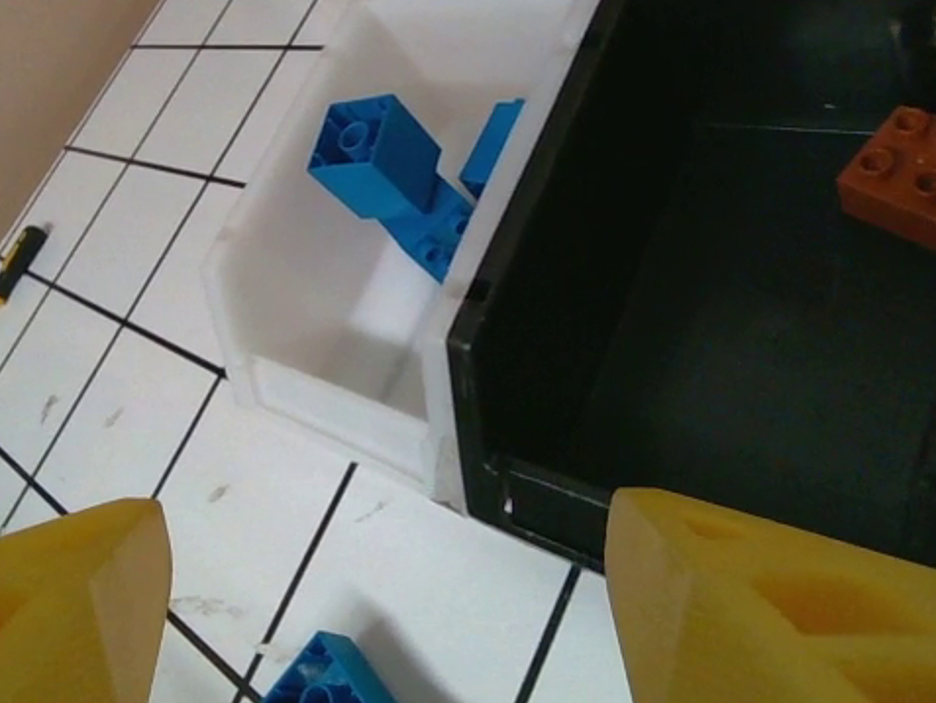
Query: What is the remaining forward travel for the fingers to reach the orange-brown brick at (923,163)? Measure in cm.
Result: 14.3 cm
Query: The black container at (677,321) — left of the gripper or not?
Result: no
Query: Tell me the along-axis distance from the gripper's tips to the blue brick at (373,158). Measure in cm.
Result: 19.9 cm
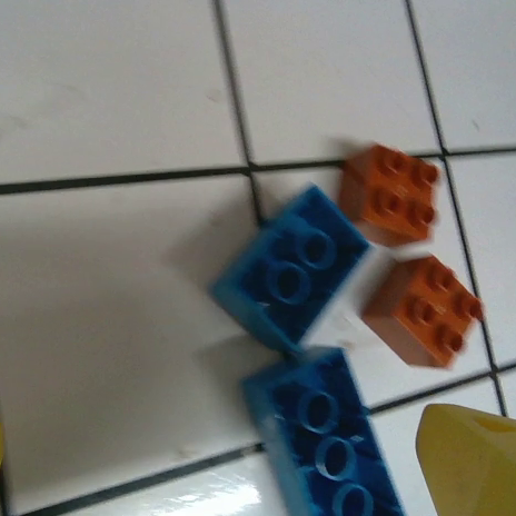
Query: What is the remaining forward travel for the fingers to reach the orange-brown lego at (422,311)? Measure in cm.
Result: 6.7 cm
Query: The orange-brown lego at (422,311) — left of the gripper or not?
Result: no
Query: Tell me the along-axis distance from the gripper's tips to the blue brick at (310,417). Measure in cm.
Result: 3.7 cm
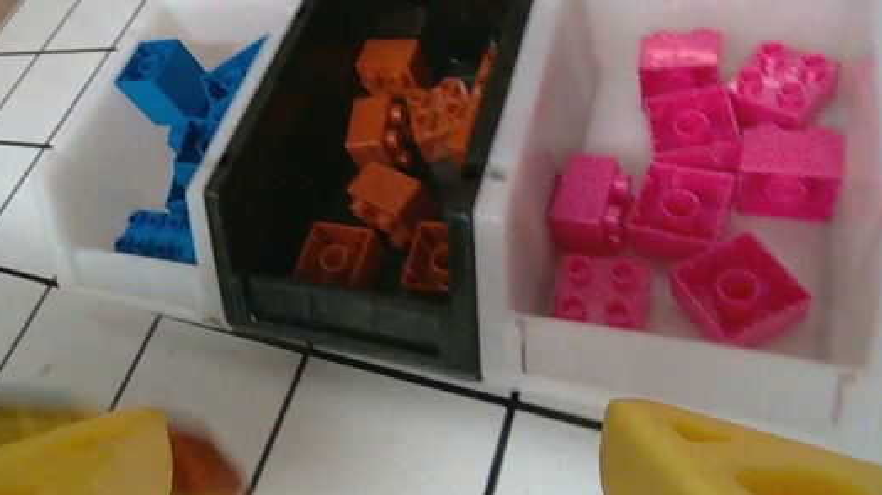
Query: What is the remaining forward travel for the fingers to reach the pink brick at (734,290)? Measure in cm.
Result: 12.3 cm
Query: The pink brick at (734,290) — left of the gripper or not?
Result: no
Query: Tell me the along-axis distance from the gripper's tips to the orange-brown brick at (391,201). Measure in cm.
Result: 19.6 cm
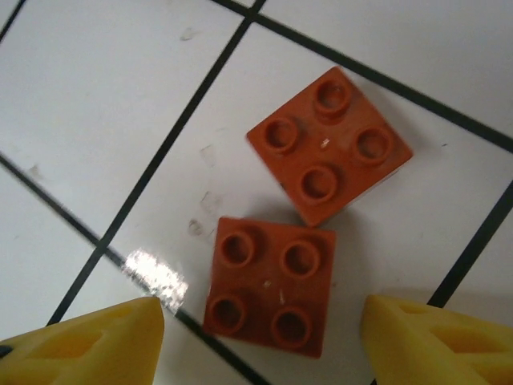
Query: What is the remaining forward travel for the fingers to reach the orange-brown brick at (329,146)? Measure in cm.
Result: 1.3 cm
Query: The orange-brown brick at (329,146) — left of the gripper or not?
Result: no
